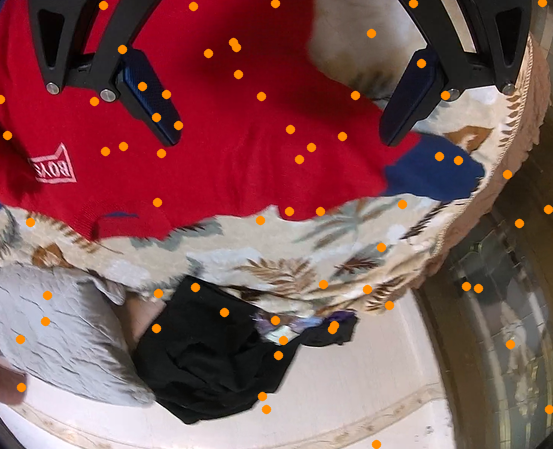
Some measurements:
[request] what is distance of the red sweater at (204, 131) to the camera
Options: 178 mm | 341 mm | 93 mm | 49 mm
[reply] 178 mm
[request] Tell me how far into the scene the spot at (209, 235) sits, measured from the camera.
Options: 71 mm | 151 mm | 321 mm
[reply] 321 mm
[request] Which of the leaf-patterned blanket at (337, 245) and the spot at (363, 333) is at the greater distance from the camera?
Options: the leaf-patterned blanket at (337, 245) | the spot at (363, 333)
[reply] the spot at (363, 333)
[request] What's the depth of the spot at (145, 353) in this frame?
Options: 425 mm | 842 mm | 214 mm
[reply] 425 mm
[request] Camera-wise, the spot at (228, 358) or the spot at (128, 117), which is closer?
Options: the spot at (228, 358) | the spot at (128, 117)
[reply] the spot at (128, 117)
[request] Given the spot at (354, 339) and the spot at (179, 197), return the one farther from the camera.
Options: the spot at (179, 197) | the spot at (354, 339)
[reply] the spot at (354, 339)
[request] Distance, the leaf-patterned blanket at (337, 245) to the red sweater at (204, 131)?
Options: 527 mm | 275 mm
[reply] 275 mm
